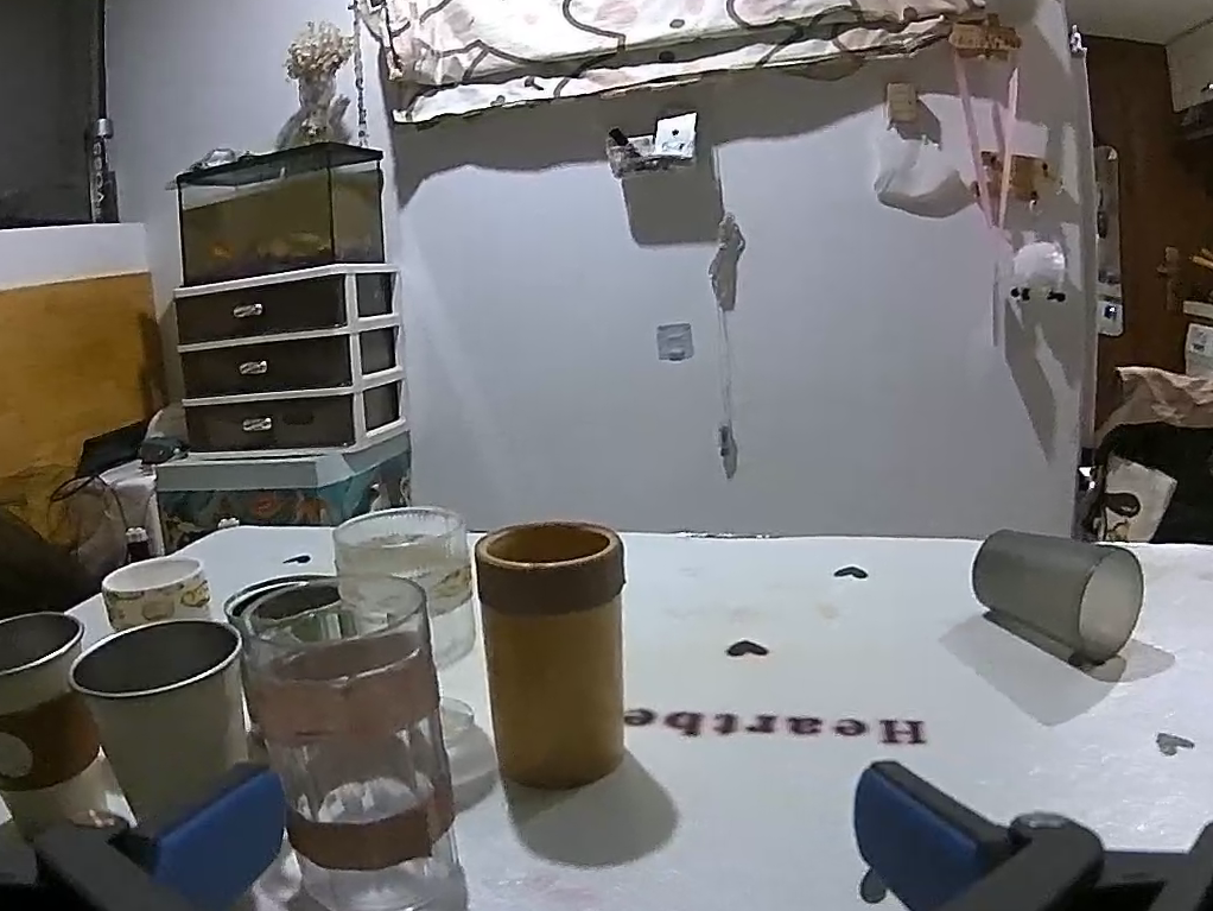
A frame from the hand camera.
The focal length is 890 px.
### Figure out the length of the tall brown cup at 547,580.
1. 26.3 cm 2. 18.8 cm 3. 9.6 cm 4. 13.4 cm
4.

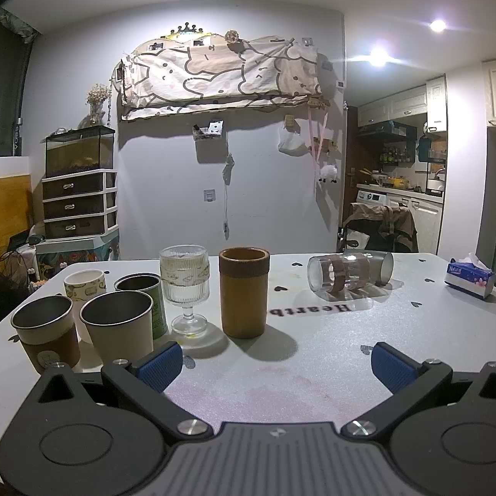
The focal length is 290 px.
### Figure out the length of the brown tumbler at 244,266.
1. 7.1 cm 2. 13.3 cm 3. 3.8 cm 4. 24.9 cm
2.

